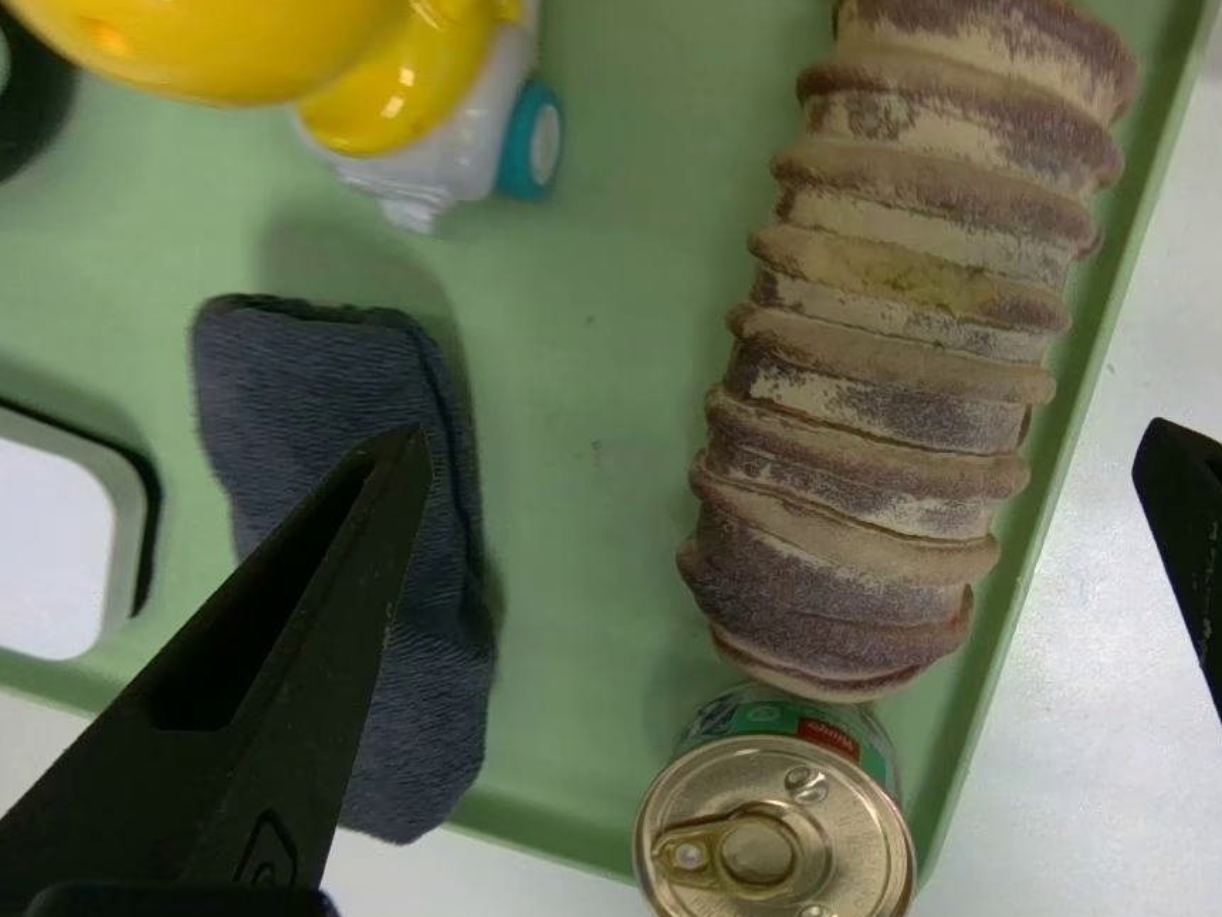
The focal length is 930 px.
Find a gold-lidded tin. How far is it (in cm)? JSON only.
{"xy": [771, 826], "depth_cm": 21.5}
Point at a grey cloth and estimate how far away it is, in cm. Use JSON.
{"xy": [317, 375], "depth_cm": 19.0}
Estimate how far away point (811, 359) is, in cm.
18.1
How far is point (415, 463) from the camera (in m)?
0.121
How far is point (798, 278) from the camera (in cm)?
18.2
